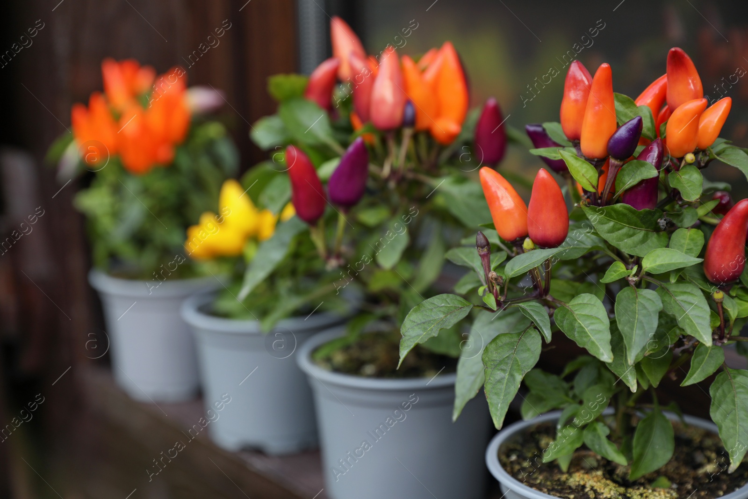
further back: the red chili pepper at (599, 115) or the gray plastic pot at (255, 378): the gray plastic pot
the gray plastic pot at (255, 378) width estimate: 112 mm
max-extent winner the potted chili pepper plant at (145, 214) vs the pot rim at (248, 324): the potted chili pepper plant
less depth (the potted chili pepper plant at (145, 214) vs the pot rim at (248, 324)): the pot rim
